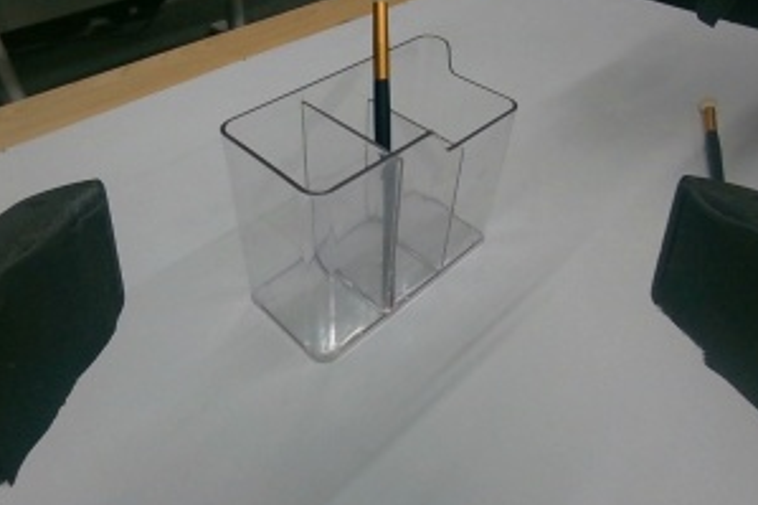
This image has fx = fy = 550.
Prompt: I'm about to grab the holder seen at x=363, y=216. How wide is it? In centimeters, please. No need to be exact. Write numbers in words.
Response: thirteen centimetres

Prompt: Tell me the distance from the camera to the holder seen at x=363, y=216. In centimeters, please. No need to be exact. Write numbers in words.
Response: twenty-one centimetres

